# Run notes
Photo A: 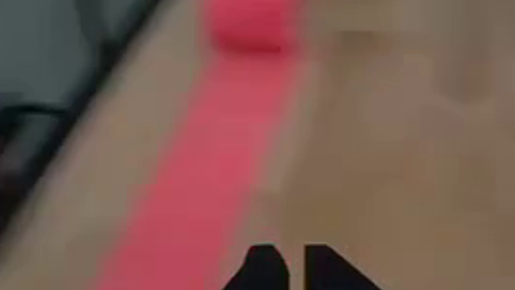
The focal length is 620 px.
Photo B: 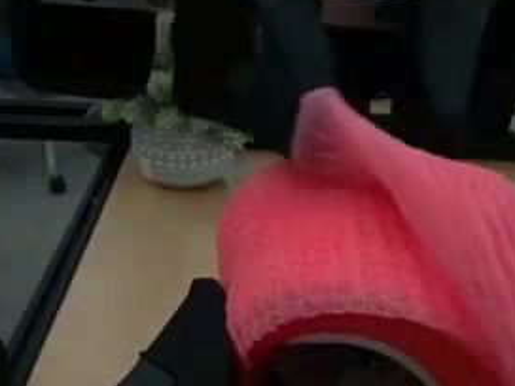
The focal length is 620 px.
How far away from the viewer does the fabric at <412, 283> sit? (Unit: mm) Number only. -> 82
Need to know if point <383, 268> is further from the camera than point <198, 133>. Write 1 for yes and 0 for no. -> 0
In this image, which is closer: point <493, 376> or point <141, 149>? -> point <493, 376>
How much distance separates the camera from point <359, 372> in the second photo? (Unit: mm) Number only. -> 74
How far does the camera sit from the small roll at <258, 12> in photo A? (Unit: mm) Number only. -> 345
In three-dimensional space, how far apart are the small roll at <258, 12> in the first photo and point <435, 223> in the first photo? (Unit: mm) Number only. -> 152
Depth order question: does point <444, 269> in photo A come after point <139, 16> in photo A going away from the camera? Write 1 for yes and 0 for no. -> 0
